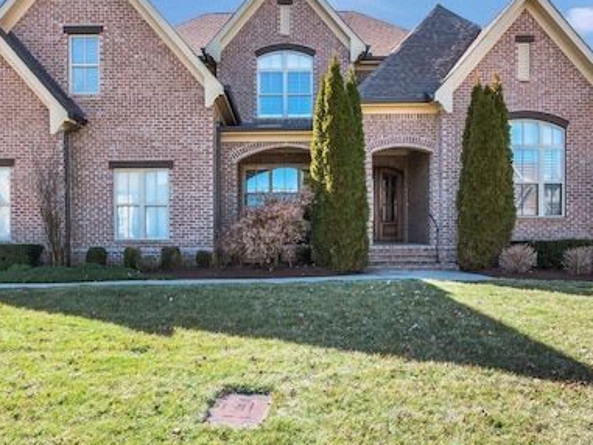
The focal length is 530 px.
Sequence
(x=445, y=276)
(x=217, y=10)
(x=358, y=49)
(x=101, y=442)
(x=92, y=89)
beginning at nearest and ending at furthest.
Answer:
1. (x=101, y=442)
2. (x=445, y=276)
3. (x=92, y=89)
4. (x=358, y=49)
5. (x=217, y=10)

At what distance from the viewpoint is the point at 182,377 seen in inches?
207

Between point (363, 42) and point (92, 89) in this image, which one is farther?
point (363, 42)

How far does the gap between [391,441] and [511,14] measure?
44.5 ft

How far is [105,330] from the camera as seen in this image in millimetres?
6909

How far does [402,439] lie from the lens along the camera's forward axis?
4.06 meters

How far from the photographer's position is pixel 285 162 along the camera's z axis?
16.7 meters

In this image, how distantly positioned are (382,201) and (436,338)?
37.8ft

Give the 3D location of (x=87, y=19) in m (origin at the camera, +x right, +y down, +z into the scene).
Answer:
(-5.63, -5.47, 14.02)

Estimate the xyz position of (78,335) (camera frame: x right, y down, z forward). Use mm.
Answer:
(-2820, 1459, 6692)

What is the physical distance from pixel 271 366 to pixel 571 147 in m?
12.6

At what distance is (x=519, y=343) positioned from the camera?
6.44 meters

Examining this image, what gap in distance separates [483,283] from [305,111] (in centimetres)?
914

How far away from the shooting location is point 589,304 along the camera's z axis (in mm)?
8436

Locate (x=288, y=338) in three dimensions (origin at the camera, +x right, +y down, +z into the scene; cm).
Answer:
(-10, 147, 667)

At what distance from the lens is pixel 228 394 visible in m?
4.93

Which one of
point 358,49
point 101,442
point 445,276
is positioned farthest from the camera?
point 358,49

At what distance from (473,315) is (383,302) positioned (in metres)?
1.35

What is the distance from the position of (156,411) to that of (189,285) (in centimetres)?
556

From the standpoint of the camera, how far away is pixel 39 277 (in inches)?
438

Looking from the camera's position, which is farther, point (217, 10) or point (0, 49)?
point (217, 10)

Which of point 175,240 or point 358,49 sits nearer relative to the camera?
point 175,240

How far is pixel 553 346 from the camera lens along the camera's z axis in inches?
250
